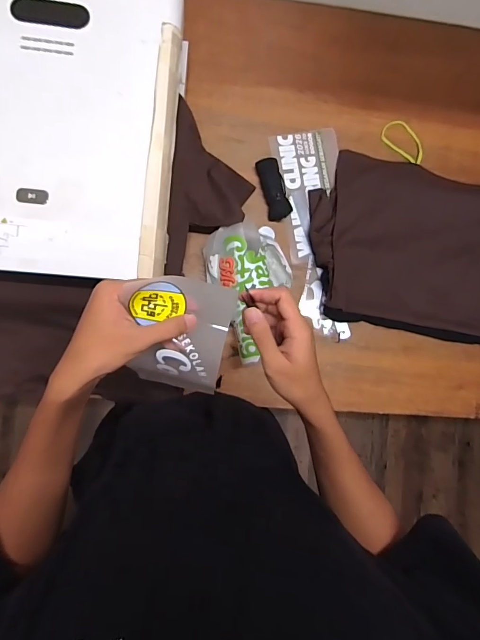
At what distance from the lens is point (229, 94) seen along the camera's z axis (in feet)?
2.67

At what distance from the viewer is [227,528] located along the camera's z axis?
1.489 ft

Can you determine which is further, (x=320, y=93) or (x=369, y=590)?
(x=320, y=93)

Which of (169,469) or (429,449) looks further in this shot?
(429,449)

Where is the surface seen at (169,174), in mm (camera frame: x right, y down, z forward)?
(-119, -247, 639)

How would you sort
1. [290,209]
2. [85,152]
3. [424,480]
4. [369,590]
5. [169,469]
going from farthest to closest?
[424,480] > [290,209] > [85,152] > [169,469] > [369,590]

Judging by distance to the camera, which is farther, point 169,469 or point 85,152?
point 85,152

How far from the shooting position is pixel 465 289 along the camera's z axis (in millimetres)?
845

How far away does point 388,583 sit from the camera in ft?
1.24

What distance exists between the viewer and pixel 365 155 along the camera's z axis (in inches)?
33.00

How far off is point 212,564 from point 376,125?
0.90 metres

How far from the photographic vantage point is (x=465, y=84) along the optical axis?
880 millimetres

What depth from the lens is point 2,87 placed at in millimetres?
590

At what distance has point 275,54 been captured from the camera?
0.83m

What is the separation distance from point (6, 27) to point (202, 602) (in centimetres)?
87.3

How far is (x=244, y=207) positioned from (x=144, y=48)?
0.32 m

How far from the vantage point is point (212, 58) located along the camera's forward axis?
80.6 centimetres

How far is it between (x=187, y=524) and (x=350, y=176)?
732mm

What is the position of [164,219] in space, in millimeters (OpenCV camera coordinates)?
(-127, -170, 637)

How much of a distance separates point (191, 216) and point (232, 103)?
28.9 cm

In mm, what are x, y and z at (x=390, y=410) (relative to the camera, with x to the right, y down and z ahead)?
(323, 195, 810)

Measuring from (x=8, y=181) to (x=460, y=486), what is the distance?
2.00m

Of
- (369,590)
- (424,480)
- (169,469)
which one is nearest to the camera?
(369,590)
